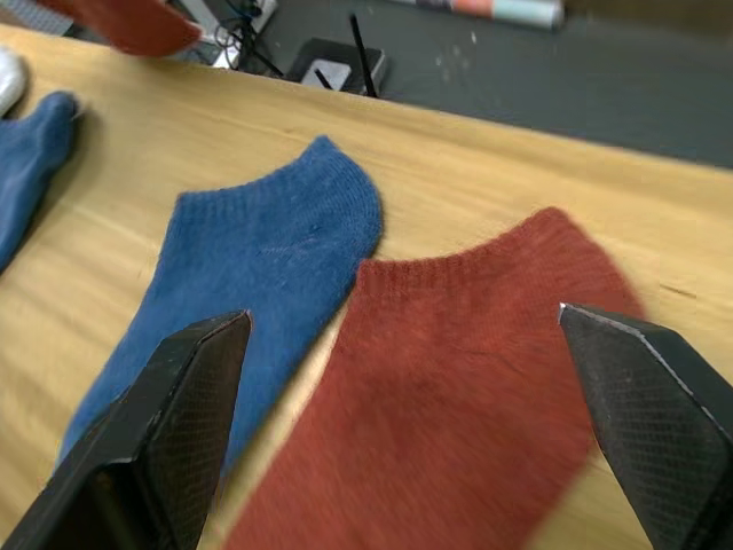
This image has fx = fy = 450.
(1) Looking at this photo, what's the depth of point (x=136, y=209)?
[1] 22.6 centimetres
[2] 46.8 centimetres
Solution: 1
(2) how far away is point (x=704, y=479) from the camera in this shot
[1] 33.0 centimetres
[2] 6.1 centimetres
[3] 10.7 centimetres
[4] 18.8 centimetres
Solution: 2
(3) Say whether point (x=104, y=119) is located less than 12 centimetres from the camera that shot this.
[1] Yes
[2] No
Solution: 2
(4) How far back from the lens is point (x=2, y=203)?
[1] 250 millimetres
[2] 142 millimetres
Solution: 1
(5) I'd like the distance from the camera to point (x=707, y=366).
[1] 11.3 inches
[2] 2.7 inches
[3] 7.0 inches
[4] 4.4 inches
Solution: 2
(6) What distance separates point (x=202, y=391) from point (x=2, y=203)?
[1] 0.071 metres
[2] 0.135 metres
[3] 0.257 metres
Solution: 3
